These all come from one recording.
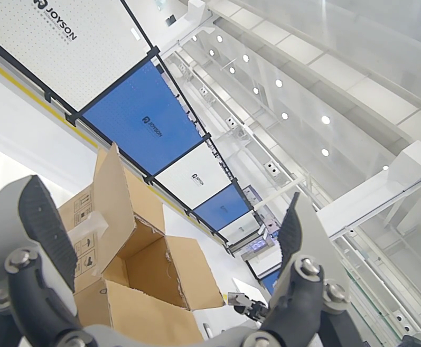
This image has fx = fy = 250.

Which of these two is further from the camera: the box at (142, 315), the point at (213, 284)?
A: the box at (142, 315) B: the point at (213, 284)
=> B: the point at (213, 284)
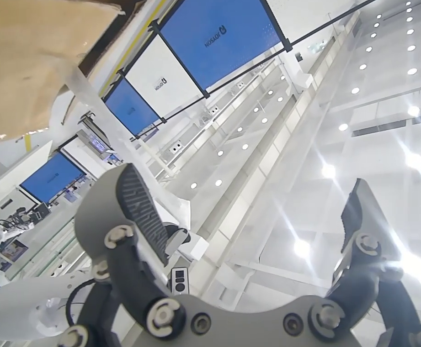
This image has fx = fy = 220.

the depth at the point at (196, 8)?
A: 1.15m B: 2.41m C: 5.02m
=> B: 2.41m
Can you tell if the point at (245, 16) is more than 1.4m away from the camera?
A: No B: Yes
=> B: Yes
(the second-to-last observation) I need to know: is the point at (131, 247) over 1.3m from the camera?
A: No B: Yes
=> A: No
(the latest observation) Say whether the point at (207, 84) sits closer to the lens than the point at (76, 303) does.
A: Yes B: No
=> B: No
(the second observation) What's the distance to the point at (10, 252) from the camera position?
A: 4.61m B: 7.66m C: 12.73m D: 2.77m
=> B: 7.66m
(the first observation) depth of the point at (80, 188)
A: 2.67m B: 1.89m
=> B: 1.89m
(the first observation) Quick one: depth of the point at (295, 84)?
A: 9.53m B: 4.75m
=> A: 9.53m
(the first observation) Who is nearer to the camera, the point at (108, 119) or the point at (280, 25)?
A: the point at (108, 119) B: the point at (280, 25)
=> A: the point at (108, 119)
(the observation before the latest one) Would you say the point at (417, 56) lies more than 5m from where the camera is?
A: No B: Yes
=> B: Yes
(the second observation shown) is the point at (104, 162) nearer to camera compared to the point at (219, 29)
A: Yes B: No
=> B: No
